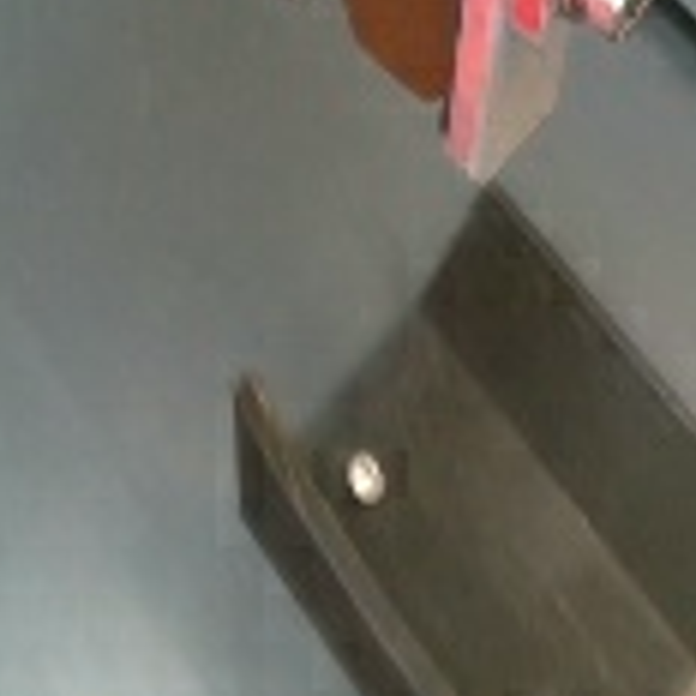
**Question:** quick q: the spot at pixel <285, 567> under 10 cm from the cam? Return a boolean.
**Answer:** false

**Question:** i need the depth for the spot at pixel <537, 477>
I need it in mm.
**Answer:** about 297 mm

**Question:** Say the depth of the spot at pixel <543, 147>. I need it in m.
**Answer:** about 0.346 m

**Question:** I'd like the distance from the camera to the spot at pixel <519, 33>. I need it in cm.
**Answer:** about 11.8 cm

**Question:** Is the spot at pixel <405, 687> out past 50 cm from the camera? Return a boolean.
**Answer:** false

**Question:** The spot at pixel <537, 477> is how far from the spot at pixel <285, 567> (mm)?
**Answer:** about 81 mm

